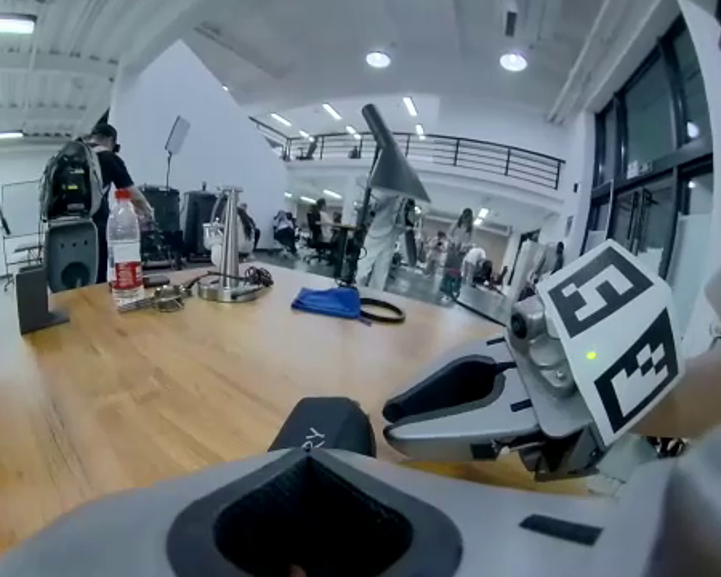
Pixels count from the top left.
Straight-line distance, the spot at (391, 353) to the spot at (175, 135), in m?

3.280

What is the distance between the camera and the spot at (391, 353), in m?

0.390

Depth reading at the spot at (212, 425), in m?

0.160

